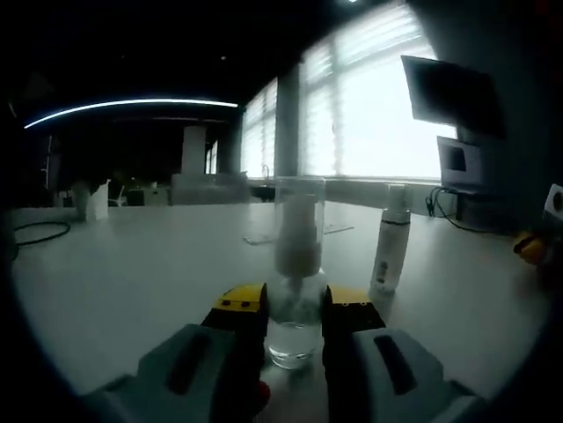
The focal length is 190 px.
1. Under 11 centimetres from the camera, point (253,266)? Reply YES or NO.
NO
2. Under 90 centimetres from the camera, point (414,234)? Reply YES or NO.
YES
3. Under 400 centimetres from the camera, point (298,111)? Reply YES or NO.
YES
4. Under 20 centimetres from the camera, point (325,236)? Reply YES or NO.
NO
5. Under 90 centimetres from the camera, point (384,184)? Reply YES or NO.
NO
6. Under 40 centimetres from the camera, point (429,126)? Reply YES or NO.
NO
